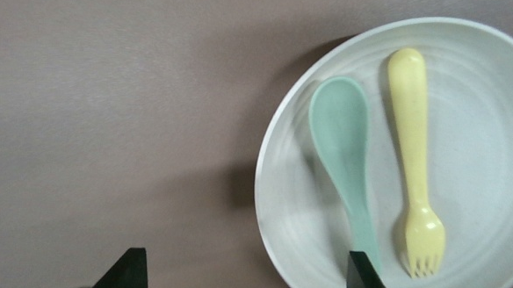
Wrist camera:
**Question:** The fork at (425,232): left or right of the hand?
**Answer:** Right.

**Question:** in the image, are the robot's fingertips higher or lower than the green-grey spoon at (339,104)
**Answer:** Lower.

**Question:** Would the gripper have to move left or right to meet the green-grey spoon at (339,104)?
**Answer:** Right.

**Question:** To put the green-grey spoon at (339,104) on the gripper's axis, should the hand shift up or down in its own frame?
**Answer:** Up.

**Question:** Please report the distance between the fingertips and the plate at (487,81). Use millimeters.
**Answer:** About 188 mm.

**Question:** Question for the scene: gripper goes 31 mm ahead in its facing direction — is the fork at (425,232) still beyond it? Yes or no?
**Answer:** Yes.

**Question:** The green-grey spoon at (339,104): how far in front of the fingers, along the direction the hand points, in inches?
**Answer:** About 1.6 in.

